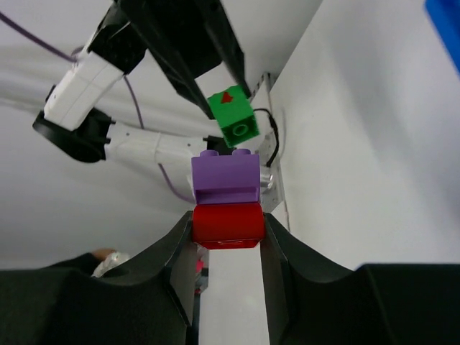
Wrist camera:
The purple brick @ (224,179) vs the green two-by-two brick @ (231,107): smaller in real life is the purple brick.
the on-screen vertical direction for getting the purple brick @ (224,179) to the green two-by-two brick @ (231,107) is up
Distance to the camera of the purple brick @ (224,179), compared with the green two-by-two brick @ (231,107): closer.
